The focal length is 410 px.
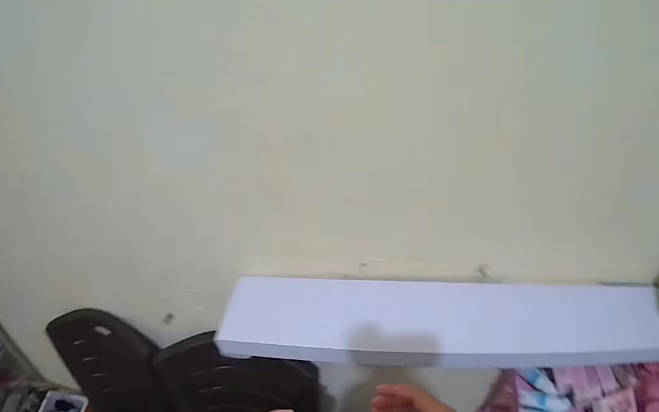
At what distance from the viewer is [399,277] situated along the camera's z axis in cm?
69.5

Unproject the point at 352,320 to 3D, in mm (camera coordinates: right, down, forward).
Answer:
(38, 188, 649)

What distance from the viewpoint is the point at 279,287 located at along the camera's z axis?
70.0cm

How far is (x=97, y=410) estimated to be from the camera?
3.599ft

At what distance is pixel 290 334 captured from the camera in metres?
0.630

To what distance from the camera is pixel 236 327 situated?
650mm

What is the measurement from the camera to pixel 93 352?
98.1 centimetres

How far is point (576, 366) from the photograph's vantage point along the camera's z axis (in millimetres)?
674

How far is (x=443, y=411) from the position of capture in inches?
14.07

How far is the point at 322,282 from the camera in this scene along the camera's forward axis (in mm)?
703
